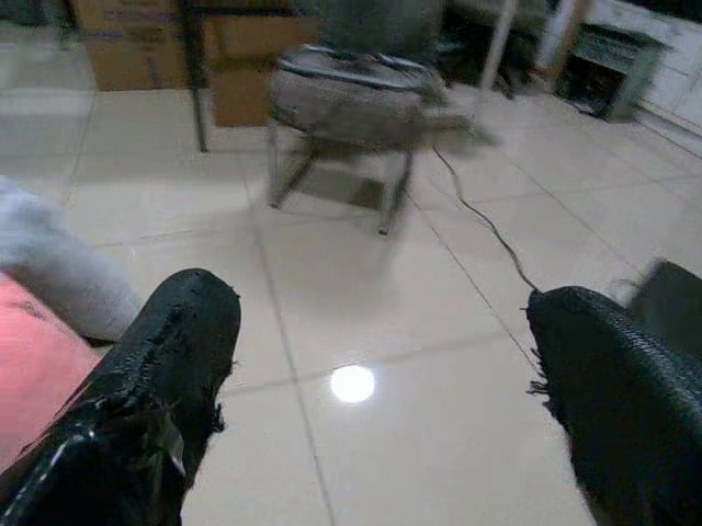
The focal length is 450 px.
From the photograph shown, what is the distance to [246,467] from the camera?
80.5cm

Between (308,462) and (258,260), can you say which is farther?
(258,260)

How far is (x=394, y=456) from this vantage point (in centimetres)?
84.2

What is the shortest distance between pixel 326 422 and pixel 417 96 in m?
0.772

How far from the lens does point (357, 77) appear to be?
1107 mm

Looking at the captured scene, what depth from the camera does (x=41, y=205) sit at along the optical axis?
79.8 cm

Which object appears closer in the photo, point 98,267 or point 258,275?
point 98,267

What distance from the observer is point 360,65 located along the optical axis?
124.4 centimetres

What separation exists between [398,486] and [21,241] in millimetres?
752

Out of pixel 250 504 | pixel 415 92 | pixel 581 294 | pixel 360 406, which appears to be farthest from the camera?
pixel 415 92

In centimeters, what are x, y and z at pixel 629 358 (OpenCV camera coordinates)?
(4.3, 1.5, 7.0)

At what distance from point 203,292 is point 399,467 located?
0.836 metres

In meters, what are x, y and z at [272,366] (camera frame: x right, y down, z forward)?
(-0.164, 0.225, 0.956)

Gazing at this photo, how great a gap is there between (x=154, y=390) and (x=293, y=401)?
2.897 feet

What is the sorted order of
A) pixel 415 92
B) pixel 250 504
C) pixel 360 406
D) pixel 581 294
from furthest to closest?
pixel 415 92, pixel 360 406, pixel 250 504, pixel 581 294

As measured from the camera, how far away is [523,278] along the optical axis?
1.218 meters

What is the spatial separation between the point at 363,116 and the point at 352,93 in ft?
0.199

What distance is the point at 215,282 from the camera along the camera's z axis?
9.9cm

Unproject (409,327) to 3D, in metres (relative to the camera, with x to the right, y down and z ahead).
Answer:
(0.141, 0.157, 1.061)

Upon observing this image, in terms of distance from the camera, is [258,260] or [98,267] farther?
[258,260]

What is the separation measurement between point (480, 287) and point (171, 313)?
1.166m

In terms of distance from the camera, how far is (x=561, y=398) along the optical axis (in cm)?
8.7

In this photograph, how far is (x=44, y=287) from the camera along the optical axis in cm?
74.4
